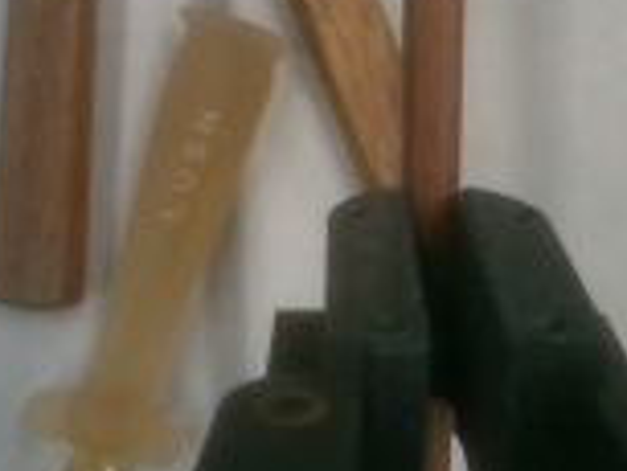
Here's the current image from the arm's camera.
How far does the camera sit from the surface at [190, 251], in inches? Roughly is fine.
~6 inches

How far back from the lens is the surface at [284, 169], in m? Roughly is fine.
~0.17 metres

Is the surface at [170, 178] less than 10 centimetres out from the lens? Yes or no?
No

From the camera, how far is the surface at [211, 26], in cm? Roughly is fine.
~15 centimetres

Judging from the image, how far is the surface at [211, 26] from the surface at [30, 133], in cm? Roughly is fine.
~4 centimetres

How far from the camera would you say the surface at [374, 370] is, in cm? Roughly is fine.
~7 centimetres

